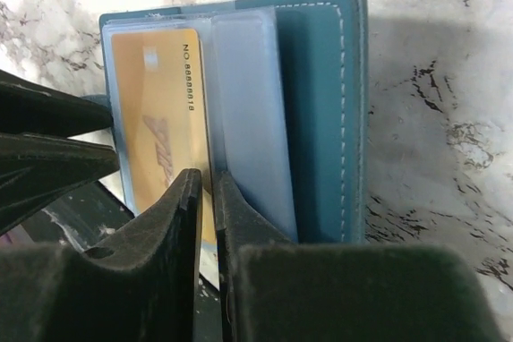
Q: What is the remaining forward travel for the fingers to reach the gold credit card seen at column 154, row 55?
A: 4.0 cm
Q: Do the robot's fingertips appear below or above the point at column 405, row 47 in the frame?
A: below
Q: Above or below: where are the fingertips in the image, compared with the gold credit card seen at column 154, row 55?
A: below
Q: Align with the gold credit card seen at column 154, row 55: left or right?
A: left
